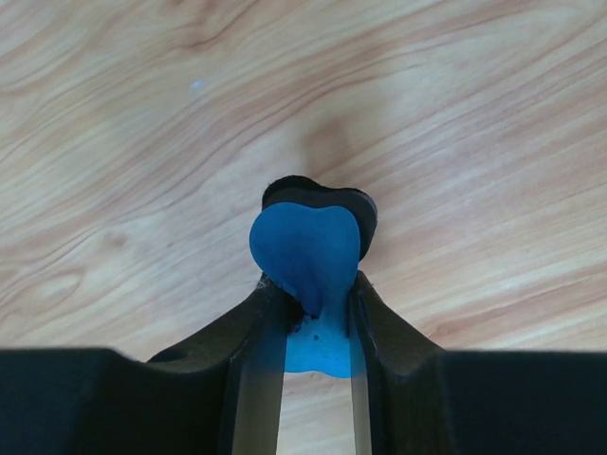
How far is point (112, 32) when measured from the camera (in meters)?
0.15

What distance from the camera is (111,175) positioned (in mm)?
179

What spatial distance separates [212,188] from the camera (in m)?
0.17

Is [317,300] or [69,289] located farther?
[69,289]

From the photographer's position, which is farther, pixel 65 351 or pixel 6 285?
pixel 6 285

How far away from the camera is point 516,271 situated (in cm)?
17.4

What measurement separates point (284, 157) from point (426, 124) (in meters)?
0.06

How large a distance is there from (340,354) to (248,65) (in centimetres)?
10.8

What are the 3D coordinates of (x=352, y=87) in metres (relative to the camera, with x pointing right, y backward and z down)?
(0.018, -0.150, -0.052)

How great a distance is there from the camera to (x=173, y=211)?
0.18 m

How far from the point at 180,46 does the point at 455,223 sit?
5.03 inches

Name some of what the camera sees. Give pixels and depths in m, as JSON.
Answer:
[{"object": "blue eraser", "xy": [306, 248], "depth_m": 0.115}]

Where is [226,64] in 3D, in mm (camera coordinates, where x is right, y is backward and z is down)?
(-28, -152, -60)

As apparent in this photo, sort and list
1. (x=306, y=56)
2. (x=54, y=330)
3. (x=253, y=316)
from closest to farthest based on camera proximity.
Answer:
(x=253, y=316) → (x=306, y=56) → (x=54, y=330)

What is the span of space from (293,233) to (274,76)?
0.228ft

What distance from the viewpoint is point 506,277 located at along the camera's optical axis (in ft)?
0.58

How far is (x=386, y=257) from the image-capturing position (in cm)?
18.0

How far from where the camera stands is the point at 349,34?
0.466 feet
